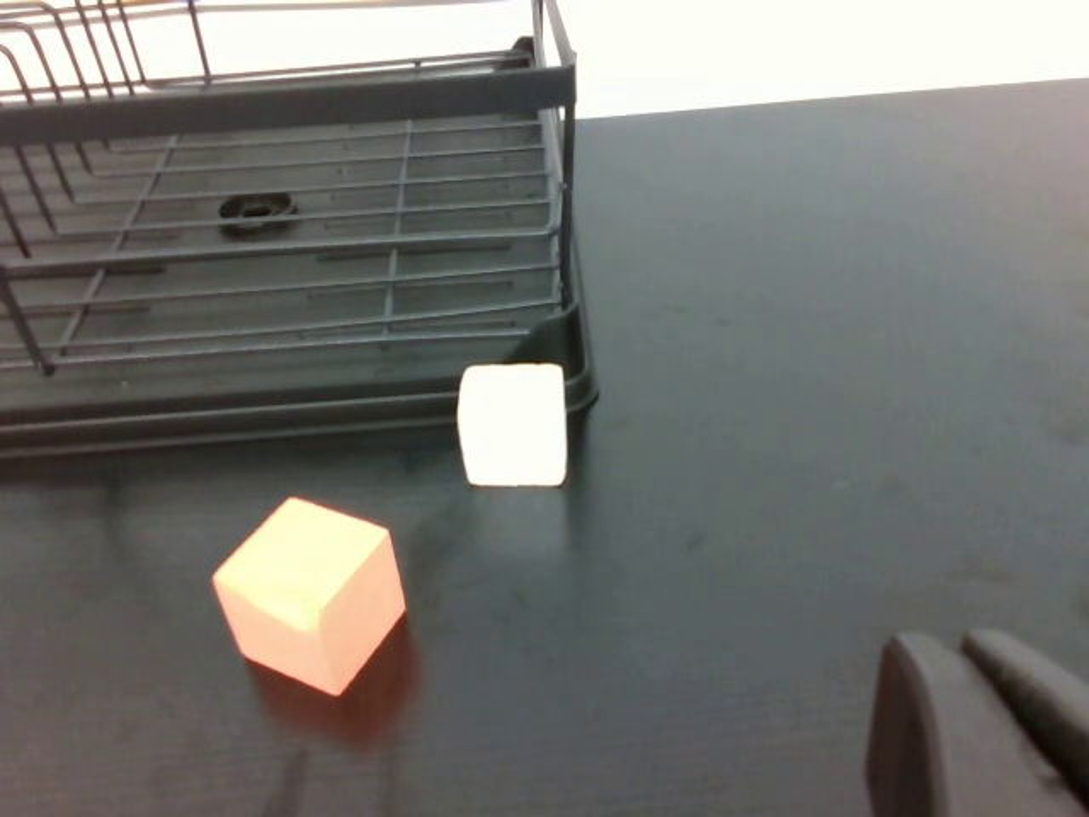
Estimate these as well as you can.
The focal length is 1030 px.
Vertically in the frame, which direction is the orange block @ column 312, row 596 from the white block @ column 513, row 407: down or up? Down.
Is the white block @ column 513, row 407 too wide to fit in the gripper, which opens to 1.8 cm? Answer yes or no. Yes.
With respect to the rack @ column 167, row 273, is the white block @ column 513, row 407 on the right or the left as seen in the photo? Right.
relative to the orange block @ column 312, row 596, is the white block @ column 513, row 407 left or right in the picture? Right.
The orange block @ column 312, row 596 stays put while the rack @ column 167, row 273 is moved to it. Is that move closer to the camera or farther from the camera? Closer.
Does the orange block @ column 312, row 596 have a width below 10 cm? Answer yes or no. Yes.
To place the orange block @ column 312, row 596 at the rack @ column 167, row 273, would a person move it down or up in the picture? Up.
